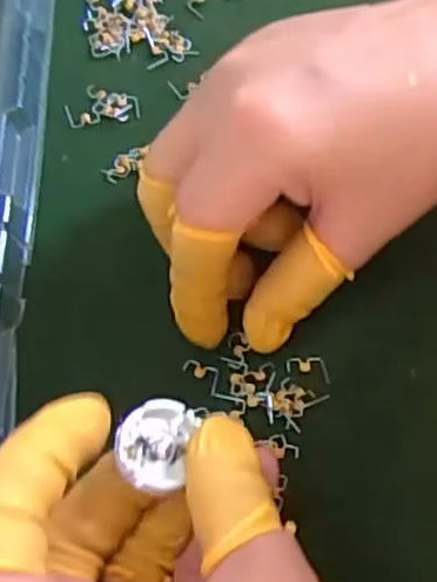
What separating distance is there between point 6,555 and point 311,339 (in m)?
0.124

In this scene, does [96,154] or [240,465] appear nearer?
[240,465]

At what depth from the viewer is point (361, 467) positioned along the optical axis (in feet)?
0.770

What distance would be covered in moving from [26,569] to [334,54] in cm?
14.5

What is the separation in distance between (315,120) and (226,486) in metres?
0.093

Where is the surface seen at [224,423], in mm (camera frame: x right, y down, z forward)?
(2, 33, 189)

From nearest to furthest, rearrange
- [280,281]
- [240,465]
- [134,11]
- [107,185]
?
[240,465], [280,281], [107,185], [134,11]

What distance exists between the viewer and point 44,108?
0.299 m

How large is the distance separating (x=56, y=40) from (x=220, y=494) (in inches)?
8.62

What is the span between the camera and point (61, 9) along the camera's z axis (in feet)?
1.072

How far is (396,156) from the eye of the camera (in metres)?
0.202

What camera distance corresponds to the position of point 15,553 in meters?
0.158

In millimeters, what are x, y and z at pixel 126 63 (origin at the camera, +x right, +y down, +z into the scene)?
(-37, -92, 310)

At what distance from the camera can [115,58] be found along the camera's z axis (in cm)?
31.1

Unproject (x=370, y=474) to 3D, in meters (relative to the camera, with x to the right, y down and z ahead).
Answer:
(0.047, 0.057, 0.234)

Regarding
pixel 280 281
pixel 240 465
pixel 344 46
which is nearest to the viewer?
pixel 240 465

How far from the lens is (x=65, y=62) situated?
0.313 meters

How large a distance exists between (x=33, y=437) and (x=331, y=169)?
101 millimetres

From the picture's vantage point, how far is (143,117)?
296 millimetres

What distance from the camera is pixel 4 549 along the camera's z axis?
0.517 feet

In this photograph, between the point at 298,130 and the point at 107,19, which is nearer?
the point at 298,130

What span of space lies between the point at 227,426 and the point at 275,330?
5.7 cm

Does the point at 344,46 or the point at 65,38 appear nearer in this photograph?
the point at 344,46
